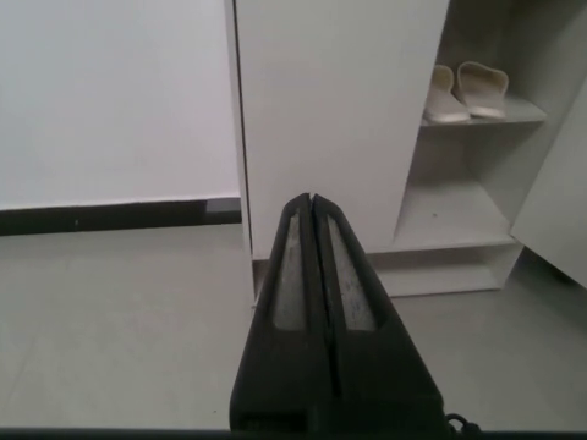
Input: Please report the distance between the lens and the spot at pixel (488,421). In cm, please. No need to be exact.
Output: 62 cm.
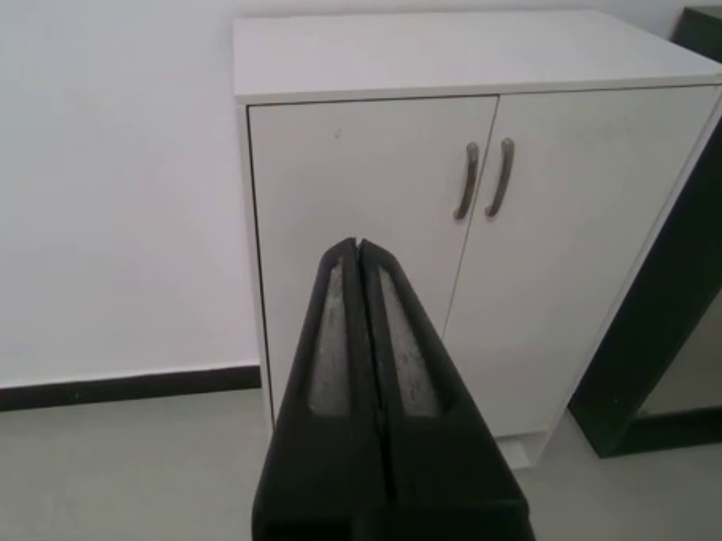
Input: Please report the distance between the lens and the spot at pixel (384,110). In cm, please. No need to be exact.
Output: 47 cm.
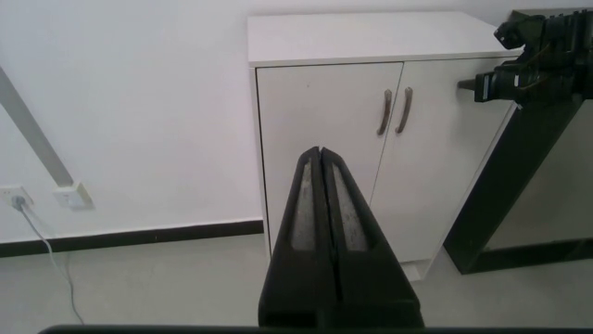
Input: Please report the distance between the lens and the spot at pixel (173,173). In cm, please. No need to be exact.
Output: 89 cm.
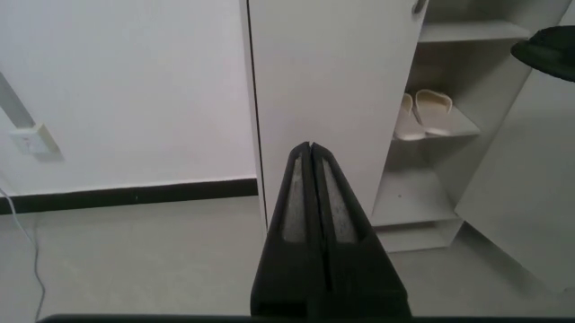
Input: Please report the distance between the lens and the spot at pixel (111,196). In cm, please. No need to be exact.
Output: 87 cm.
